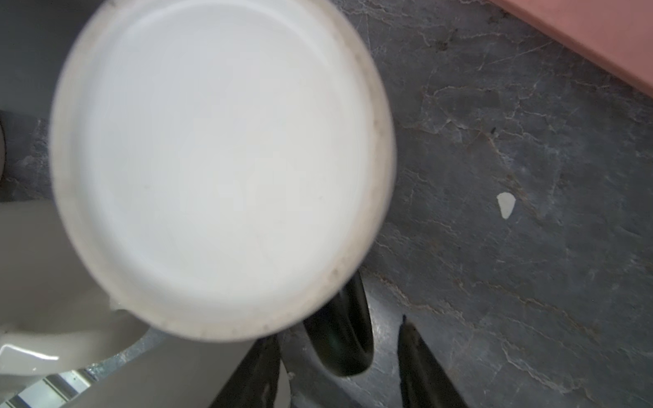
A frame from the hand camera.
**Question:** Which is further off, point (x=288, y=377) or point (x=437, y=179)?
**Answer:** Point (x=288, y=377)

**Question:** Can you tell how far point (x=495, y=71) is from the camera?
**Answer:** 0.134 metres

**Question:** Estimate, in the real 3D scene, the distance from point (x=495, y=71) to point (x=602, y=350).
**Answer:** 0.141 metres

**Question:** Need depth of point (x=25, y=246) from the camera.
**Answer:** 0.126 metres

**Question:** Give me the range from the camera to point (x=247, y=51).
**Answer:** 0.055 metres

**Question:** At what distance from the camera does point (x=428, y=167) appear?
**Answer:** 0.143 metres

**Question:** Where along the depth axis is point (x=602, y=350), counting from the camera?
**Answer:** 0.139 metres

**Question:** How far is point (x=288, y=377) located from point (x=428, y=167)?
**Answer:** 0.135 metres

